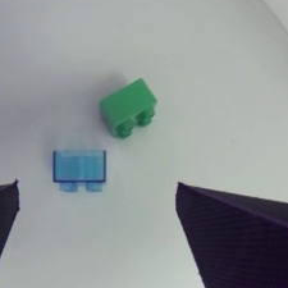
**Question:** I'd like to know the distance between the green brick seen at (x=129, y=109) and the translucent blue brick seen at (x=82, y=166). Roughly is fine.
**Answer:** 5 centimetres

**Question:** Find the depth of the green brick seen at (x=129, y=109). Roughly is fine.
**Answer:** 18 centimetres

**Question:** How far away does the translucent blue brick seen at (x=82, y=166) sit from the point where this was shot? Roughly is fine.
**Answer:** 17 centimetres

**Question:** Out of the surface at (x=0, y=227) and the surface at (x=3, y=160), which is closer in?
**Answer:** the surface at (x=0, y=227)

